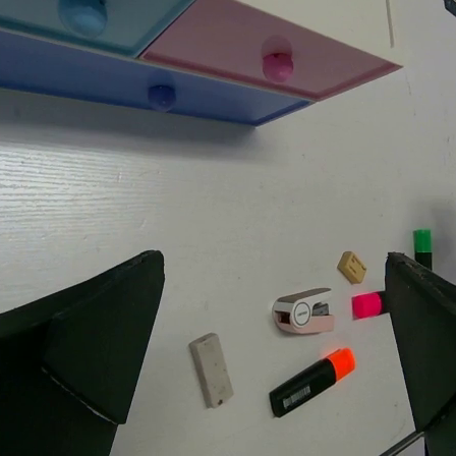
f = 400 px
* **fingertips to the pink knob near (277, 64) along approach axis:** 14.0 centimeters
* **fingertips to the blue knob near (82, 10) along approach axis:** 8.6 centimeters
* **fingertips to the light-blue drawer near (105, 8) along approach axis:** 9.5 centimeters
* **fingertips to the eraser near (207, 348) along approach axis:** 3.5 centimeters
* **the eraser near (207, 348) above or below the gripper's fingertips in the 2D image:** below
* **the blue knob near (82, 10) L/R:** left
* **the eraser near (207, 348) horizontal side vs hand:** left
